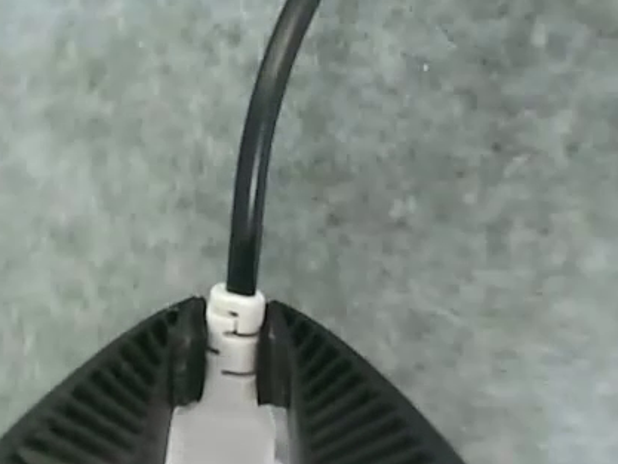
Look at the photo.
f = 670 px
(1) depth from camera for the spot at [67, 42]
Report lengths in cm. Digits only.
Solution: 12.3
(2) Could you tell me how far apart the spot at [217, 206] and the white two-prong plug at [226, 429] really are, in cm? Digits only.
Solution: 4.3
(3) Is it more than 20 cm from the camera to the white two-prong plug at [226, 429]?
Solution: no
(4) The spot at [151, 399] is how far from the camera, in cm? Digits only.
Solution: 10.0
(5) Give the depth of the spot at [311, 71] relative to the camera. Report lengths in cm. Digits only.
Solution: 13.1
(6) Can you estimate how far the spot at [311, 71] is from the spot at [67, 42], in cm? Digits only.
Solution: 4.7
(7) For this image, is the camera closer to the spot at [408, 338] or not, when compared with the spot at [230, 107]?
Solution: no
